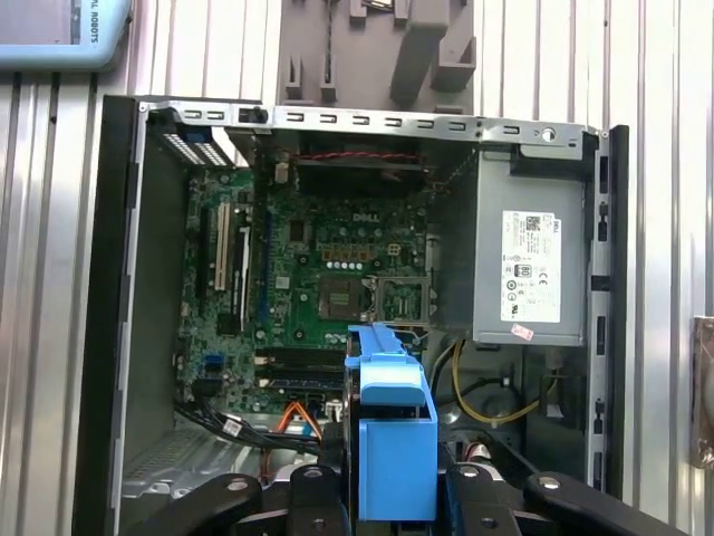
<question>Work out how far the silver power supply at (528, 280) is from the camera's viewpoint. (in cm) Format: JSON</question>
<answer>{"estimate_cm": 31.0}</answer>
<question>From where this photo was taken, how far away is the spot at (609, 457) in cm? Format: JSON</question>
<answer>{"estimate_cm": 29.3}</answer>
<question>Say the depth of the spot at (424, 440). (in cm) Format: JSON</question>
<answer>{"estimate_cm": 11.7}</answer>
